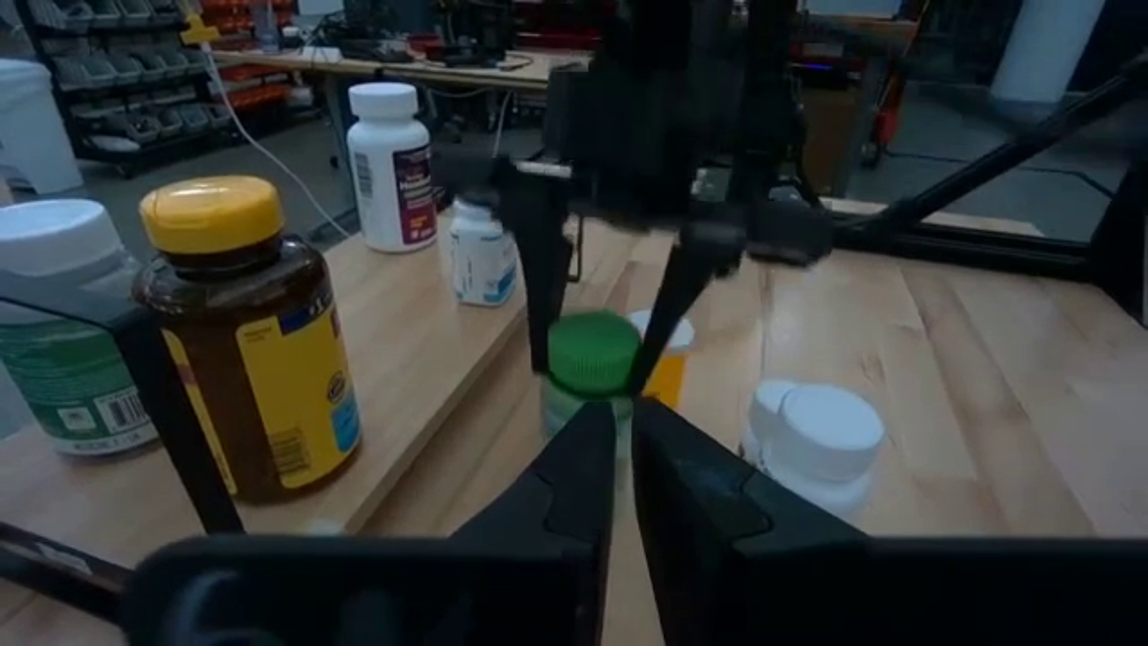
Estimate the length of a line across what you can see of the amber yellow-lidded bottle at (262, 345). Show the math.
Real size ~ 14.1 cm
Opposite edges: (181, 181), (328, 479)
Apparent size = sqrt((328 - 181)**2 + (479 - 181)**2) = 332 px
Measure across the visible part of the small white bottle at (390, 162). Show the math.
Real size ~ 13.3 cm
Opposite edges: (383, 83), (399, 251)
Apparent size = sqrt((399 - 383)**2 + (251 - 83)**2) = 169 px
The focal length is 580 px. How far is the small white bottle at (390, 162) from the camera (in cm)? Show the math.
Distance from the camera = focal length * real size / apparent size = 580 * 13.3 / 169 = 45.6 cm
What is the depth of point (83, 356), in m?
0.251
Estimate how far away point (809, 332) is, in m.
0.503
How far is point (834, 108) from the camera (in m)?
2.198
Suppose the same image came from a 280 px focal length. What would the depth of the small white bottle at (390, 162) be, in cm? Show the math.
Distance from the camera = focal length * real size / apparent size = 280 * 13.3 / 169 = 22.0 cm
